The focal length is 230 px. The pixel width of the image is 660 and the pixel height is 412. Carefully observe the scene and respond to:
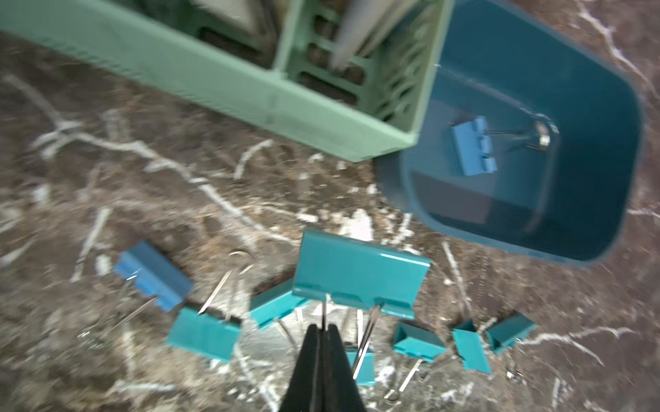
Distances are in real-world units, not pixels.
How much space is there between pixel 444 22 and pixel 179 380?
0.311 metres

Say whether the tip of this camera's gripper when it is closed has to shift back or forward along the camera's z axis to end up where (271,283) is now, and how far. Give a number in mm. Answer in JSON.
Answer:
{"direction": "forward", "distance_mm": 112}

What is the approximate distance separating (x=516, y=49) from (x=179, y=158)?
0.298m

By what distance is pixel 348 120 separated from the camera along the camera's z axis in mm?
126

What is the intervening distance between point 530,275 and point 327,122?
320mm

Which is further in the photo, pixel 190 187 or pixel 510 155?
pixel 510 155

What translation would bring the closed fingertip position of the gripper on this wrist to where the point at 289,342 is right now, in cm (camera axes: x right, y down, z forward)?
(-3.1, 6.9, 12.0)

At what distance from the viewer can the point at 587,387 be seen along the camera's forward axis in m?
0.325

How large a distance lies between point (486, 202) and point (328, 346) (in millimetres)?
259

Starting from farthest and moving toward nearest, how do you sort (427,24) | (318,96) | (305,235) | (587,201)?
1. (587,201)
2. (427,24)
3. (318,96)
4. (305,235)

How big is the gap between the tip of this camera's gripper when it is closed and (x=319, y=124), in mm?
111

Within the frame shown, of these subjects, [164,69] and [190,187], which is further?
[190,187]

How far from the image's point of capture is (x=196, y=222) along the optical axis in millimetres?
190

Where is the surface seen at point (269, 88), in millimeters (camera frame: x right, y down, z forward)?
(-26, -54, 114)

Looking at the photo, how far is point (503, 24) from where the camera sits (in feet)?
0.589

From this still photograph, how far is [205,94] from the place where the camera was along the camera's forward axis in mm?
155

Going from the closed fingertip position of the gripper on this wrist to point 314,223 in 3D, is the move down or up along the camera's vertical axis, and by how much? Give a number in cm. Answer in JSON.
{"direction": "up", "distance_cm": 3.5}

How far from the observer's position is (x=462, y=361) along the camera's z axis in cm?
26.0

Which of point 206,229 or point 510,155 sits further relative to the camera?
point 510,155

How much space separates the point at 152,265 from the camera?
0.566 feet

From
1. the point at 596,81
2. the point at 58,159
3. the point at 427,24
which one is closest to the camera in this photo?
the point at 427,24

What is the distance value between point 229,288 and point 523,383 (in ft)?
1.240

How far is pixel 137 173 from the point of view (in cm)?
17.7

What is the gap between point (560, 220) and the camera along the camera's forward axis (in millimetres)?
250

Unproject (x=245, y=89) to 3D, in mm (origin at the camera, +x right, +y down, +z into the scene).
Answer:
(-41, -59, 125)

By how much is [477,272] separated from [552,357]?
0.575 ft

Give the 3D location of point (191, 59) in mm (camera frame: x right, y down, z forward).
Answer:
(-62, -65, 109)
